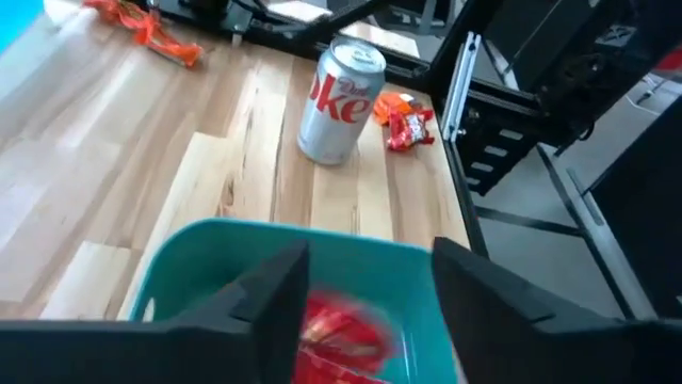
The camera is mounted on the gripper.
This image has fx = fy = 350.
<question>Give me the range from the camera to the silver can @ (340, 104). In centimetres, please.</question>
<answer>32.5 cm</answer>
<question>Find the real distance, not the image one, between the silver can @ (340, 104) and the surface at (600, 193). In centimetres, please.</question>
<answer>230.1 cm</answer>
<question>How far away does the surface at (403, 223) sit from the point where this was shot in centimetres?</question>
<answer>37.9 cm</answer>
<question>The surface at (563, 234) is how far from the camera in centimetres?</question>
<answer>190.7 cm</answer>
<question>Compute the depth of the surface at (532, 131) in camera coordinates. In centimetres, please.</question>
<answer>62.0 cm</answer>
